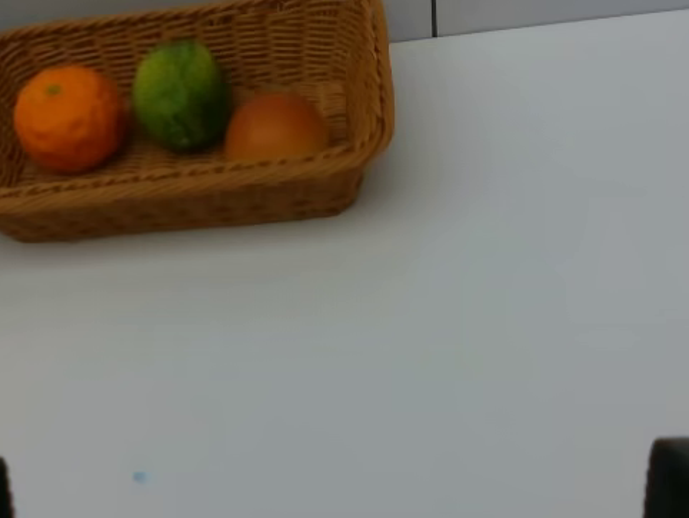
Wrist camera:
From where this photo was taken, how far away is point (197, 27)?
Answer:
Looks like 62.7cm.
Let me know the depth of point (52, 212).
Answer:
It's roughly 52.2cm from the lens.
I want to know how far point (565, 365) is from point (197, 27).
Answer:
35.8cm or so.
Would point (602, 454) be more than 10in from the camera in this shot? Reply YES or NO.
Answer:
YES.
